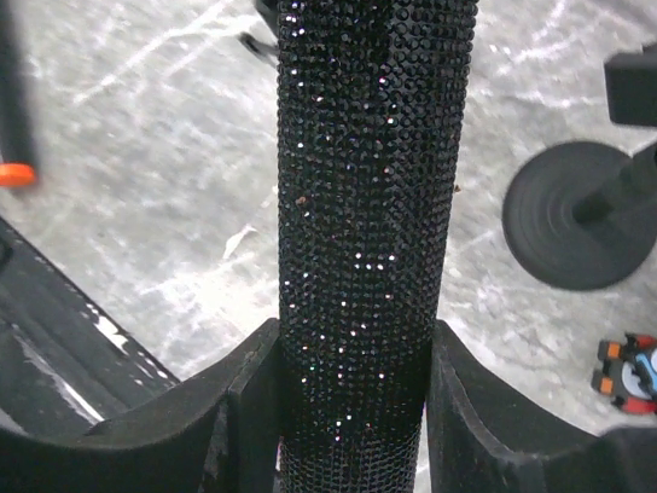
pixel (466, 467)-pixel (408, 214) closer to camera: pixel (466, 467)
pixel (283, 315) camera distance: 12.0 cm
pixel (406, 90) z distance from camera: 9.3 cm
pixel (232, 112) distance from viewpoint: 44.5 cm
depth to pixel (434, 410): 10.3 cm
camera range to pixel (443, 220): 11.0 cm
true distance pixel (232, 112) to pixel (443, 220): 36.6 cm
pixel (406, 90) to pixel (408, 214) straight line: 2.4 cm
